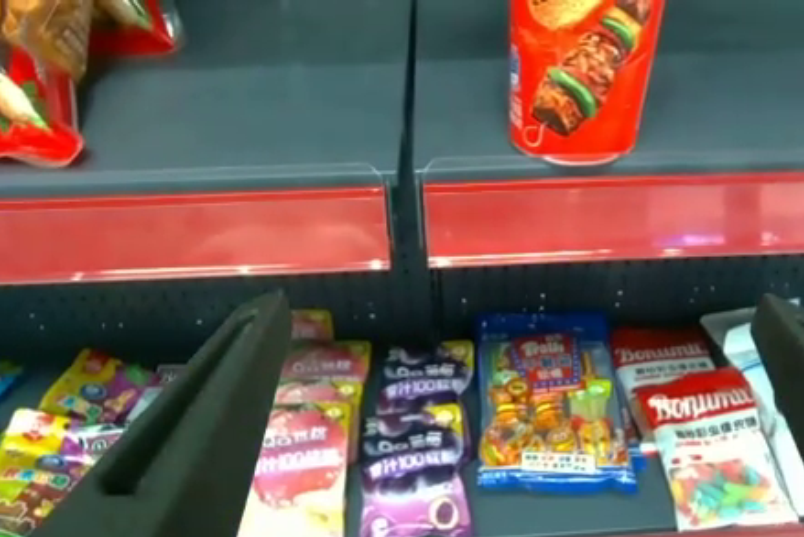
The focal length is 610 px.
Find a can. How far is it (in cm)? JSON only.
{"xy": [581, 39], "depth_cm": 25.3}
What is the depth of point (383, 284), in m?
0.72
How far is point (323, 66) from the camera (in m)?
0.38
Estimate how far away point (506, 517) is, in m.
0.60
